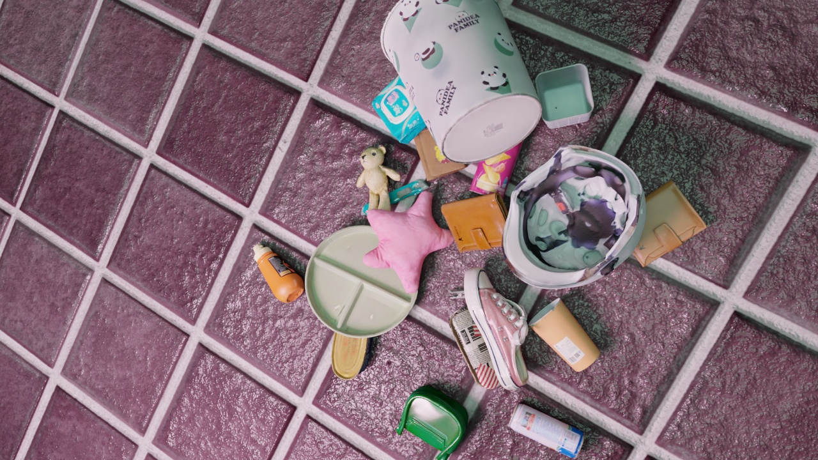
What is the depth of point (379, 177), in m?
1.165
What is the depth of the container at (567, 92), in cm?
106.8
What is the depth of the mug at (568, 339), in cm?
109.0
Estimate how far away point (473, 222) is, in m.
1.107
